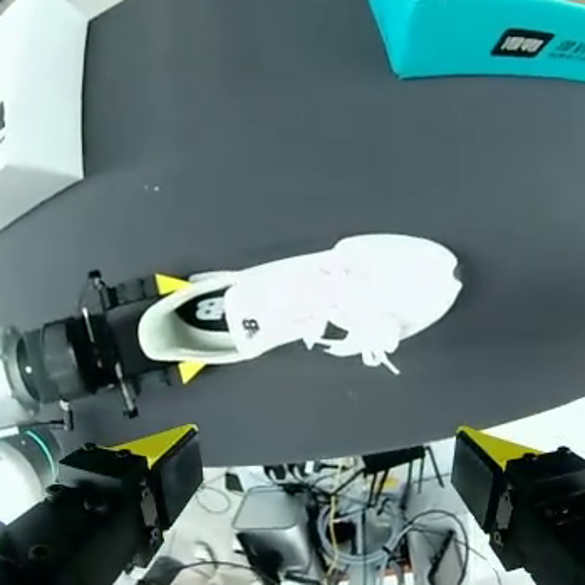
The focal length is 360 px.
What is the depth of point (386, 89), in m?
0.328
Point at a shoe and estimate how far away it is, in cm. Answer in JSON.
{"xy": [351, 299], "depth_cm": 28.7}
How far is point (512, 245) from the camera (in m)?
0.343
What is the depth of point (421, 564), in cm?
89.1
